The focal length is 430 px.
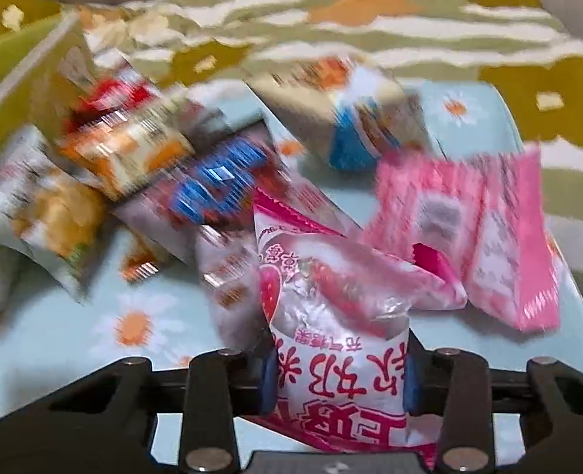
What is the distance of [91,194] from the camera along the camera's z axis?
0.301m

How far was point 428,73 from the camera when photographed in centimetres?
72.0

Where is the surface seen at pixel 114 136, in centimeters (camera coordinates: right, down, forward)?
(-12.1, -6.7, 27.5)

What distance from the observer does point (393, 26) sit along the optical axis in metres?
0.853

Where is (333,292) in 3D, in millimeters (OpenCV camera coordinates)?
(11, 15, 121)

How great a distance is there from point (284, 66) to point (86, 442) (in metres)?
0.812

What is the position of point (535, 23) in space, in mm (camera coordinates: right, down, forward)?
(536, -482, 783)

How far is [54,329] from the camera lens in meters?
0.278

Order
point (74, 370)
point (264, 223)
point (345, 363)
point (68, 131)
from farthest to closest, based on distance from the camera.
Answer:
point (68, 131), point (74, 370), point (264, 223), point (345, 363)

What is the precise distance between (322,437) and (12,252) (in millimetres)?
309

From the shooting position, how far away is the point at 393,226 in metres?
0.217

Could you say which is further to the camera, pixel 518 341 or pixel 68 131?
pixel 68 131

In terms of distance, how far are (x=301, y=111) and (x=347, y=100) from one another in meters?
0.031

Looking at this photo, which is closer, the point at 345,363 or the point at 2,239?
the point at 345,363

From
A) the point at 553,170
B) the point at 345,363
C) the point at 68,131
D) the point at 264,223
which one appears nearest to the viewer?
the point at 345,363

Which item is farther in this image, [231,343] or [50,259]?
[50,259]

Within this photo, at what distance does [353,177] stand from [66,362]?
0.801ft

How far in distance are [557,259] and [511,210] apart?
36 millimetres

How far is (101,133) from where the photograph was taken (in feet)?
0.919

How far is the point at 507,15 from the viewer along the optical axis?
0.827 meters

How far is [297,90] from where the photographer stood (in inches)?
10.83

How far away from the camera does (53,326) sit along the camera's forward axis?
28.0 cm

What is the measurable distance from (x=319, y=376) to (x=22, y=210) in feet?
0.834
